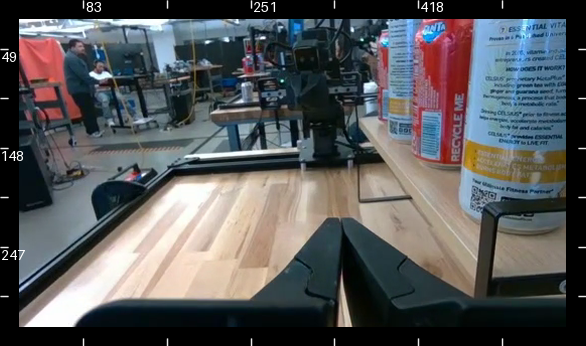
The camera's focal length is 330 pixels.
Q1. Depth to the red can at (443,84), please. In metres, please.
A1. 0.241 m

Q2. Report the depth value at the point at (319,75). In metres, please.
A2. 0.549 m

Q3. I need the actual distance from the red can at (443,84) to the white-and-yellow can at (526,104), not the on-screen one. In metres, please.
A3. 0.102 m

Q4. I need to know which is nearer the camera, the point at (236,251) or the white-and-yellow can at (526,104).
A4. the white-and-yellow can at (526,104)

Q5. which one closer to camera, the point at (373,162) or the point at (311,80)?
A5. the point at (311,80)

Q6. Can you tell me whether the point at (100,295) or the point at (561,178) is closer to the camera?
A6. the point at (561,178)

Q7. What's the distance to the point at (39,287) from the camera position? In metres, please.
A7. 0.414 m

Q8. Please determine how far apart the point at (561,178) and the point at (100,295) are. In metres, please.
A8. 0.459 m

